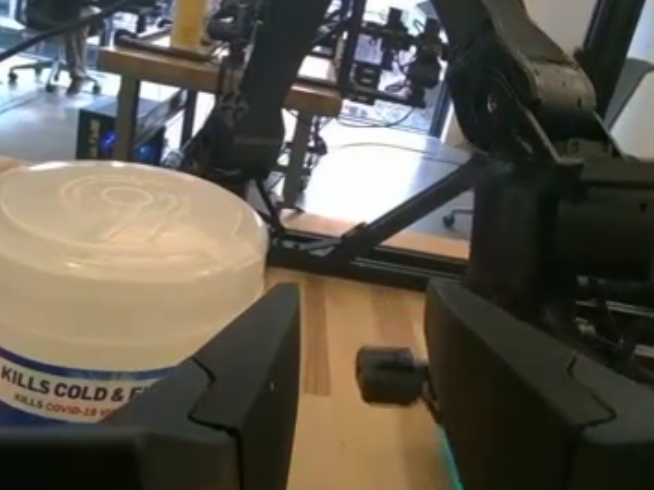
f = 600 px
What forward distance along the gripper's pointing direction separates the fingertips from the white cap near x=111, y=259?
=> 6.4 centimetres more.
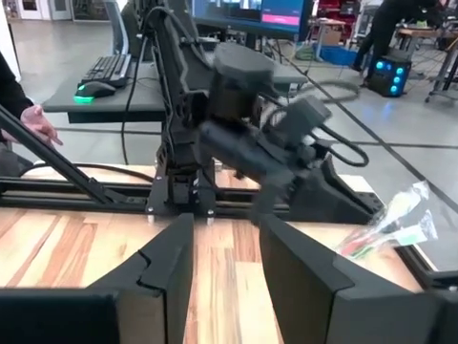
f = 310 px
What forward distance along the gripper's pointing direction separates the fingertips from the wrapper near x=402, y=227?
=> 18.8 centimetres more.
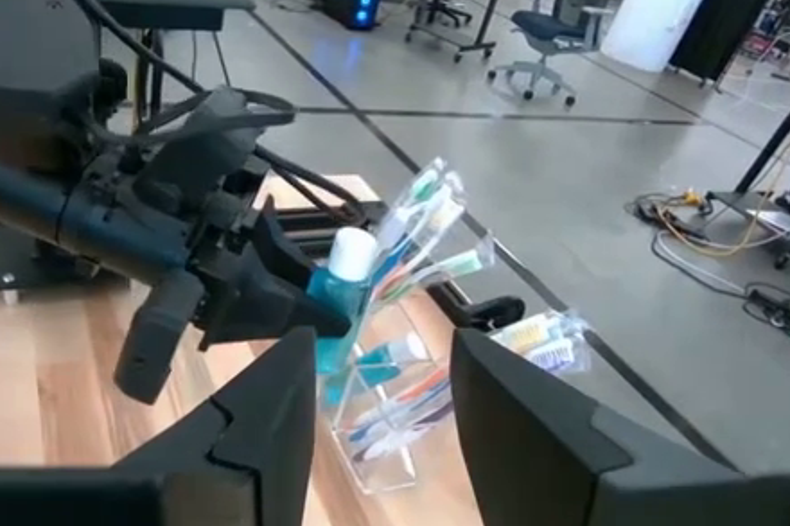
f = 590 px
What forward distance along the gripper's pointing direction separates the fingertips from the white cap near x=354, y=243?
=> 19.3 centimetres more.
